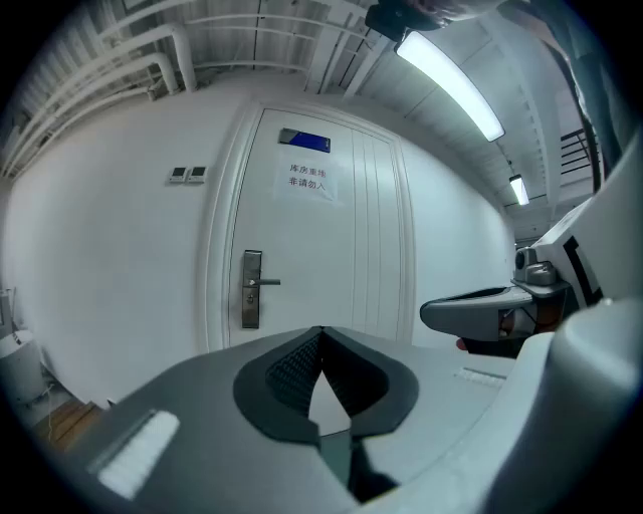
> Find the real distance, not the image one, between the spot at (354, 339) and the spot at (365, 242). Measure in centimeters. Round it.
My estimate is 73 cm.
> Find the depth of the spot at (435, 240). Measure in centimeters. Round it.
It's 93 cm away.
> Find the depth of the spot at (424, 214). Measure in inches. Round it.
About 36 in from the camera.
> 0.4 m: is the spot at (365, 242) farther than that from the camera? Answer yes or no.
Yes
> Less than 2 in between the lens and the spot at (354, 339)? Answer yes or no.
No
